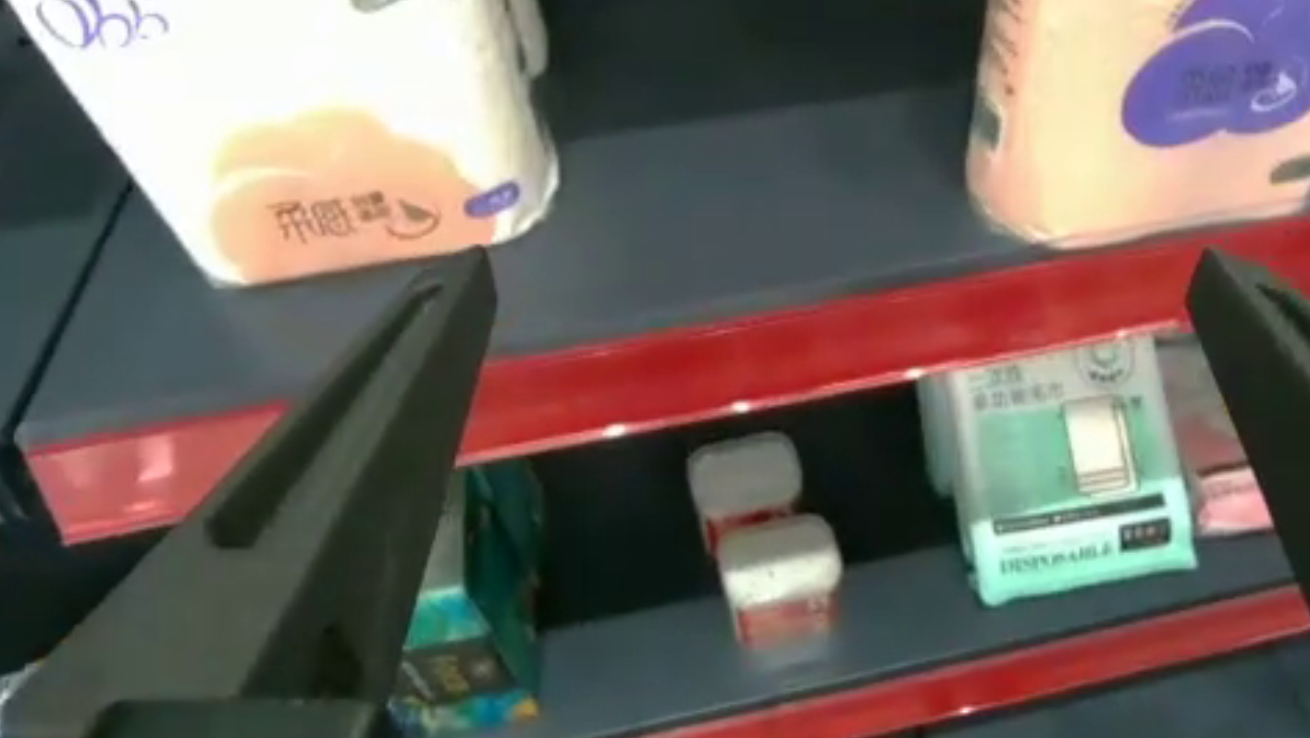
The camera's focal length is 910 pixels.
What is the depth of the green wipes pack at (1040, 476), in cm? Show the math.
True span ≈ 17.9 cm
Edge pixels: (952, 494), (1175, 449)
Span in the image = √((1175 − 952)² + (494 − 449)²) = 227 px
Distance = focal length × true span ÷ span in the image = 910 × 17.9 ÷ 227 = 71.8 cm
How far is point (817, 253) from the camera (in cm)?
38.9
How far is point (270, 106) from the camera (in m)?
0.335
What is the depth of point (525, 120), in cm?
38.2
